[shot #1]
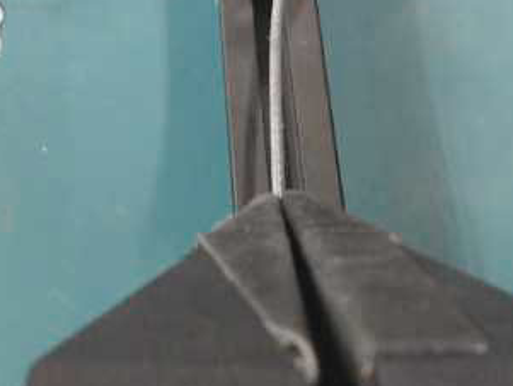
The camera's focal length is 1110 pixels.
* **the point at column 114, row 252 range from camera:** 23.5 centimetres
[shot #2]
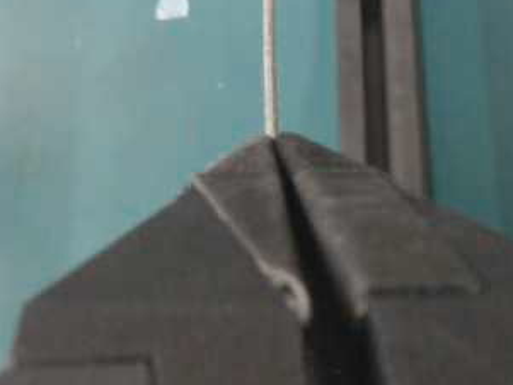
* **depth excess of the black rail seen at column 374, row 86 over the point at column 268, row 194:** 14.8 centimetres
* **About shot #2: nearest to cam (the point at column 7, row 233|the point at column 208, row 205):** The point at column 208, row 205
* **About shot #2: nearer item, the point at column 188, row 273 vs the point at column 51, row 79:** The point at column 188, row 273
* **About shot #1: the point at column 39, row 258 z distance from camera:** 23.5 centimetres
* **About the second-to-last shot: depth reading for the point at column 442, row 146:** 24.8 centimetres
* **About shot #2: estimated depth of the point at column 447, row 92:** 29.9 centimetres
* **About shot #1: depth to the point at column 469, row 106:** 25.4 centimetres
